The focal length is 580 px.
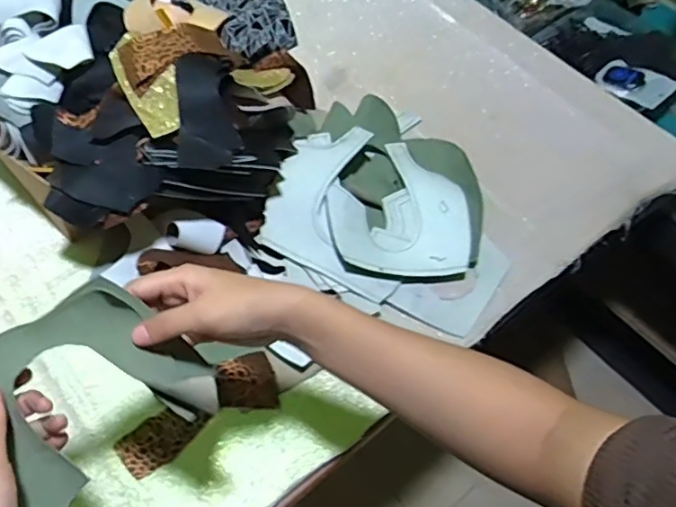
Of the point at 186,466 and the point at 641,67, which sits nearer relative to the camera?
the point at 186,466

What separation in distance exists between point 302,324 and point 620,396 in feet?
3.795

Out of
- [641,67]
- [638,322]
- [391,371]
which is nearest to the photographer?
[391,371]

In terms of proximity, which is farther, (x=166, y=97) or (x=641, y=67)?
(x=641, y=67)

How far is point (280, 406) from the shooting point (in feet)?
1.894

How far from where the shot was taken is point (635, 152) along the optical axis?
2.504 ft

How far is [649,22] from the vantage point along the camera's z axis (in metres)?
1.129

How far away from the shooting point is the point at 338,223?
2.063 ft

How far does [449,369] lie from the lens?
1.332ft

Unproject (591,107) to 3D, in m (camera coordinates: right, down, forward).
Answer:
(0.309, -0.187, 0.794)

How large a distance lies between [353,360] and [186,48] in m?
0.342

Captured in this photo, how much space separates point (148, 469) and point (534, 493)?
329 mm

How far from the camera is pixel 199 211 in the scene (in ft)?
2.025

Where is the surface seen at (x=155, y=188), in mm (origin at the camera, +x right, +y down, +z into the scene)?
(-178, -63, 534)

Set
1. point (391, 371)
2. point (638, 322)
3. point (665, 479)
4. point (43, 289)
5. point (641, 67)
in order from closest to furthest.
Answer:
point (665, 479)
point (391, 371)
point (43, 289)
point (641, 67)
point (638, 322)

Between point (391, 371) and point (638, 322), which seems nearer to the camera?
point (391, 371)

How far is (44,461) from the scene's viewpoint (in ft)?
1.164

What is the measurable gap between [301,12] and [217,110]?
38.2cm

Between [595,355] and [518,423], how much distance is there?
112.8cm

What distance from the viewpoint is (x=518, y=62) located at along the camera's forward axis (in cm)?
82.4

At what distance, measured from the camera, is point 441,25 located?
0.849m

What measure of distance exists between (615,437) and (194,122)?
405 millimetres

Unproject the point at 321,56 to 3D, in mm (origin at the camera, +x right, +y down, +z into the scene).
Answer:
(-29, -275, 797)
